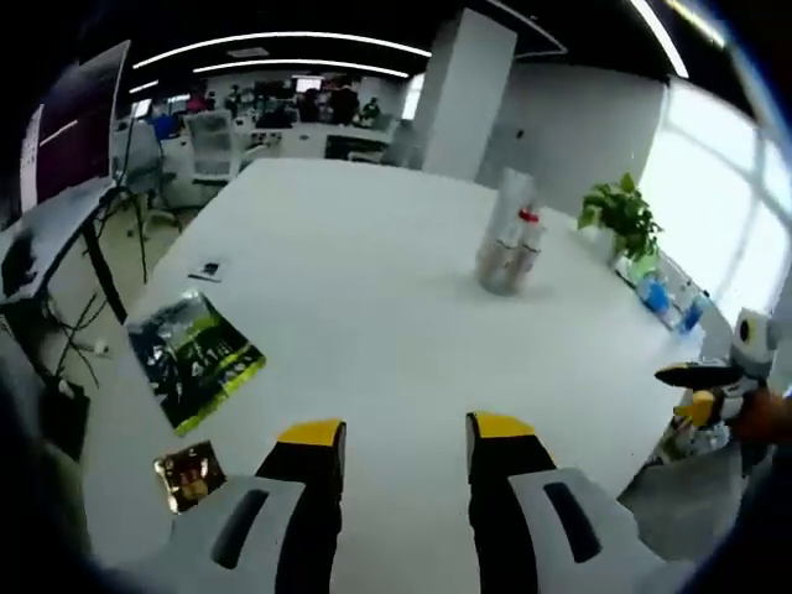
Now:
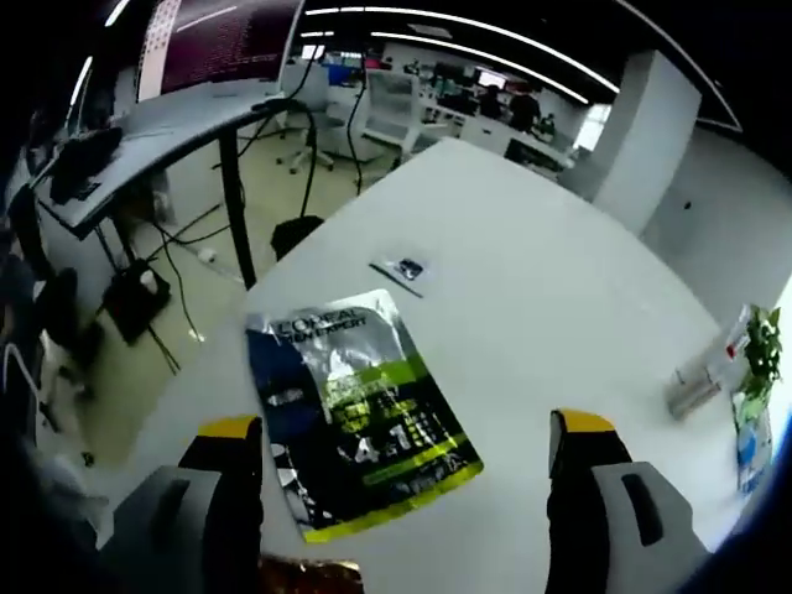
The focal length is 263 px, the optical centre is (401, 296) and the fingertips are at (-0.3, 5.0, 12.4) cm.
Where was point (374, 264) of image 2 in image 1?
[190, 274]
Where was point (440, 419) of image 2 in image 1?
[250, 357]
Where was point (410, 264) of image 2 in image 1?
[211, 265]
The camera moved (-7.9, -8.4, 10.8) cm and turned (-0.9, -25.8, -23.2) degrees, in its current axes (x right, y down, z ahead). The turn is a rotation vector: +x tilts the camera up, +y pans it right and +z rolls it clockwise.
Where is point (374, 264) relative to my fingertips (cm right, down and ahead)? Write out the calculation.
Match in image 1: (190, 274)
Lens distortion: too large to triangulate
Depth ≈ 24.6 cm
Right of the camera = (x - centre x) * depth / focal length = (374 - 401) * 24.6 / 263 = -2.5 cm
Down from the camera = (y - centre y) * depth / focal length = (264 - 296) * 24.6 / 263 = -3.0 cm
Offset = (right, down, depth) - fingertips = (-2.5, -3.0, 24.6) - (-0.3, 5.0, 12.4) = (-2.2, -8.0, 12.2) cm
Between the fingers? no
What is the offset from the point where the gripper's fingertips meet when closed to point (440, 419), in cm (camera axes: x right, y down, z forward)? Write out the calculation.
Match in image 1: (250, 357)
Lens distortion: too large to triangulate
Depth ≈ 15.6 cm
Right of the camera ≈ 2.6 cm
Down from the camera ≈ 8.0 cm
Offset = (right, down, depth) - fingertips = (2.6, 8.0, 15.6) - (-0.3, 5.0, 12.4) = (2.9, 3.0, 3.2) cm
Between the fingers? no
